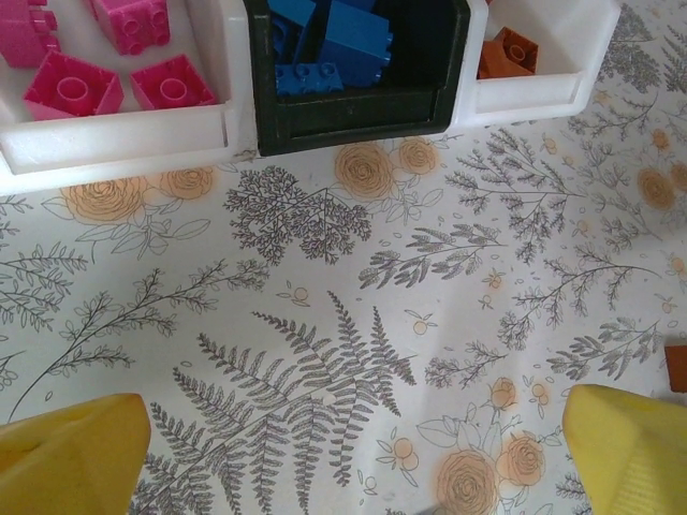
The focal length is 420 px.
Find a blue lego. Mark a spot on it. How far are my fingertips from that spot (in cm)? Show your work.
Where the fingertips would meet: pixel (355, 411), depth ≈ 9.4 cm
Blue lego: pixel (359, 38), depth ≈ 25.1 cm
Forward = object depth - fingertip depth = 25.1 - 9.4 = 15.7 cm
Right of the fingertips ≈ 0.5 cm
Down from the fingertips ≈ -16.7 cm
Distance = √(forward² + right² + down²) = √(15.7² + 0.5² + (-16.7)²) = 22.9 cm
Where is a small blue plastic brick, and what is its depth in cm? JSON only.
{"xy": [302, 79], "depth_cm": 24.2}
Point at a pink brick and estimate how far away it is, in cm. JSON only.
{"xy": [70, 88], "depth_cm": 20.2}
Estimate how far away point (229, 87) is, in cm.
19.3
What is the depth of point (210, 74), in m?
0.226
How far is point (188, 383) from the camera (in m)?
0.202
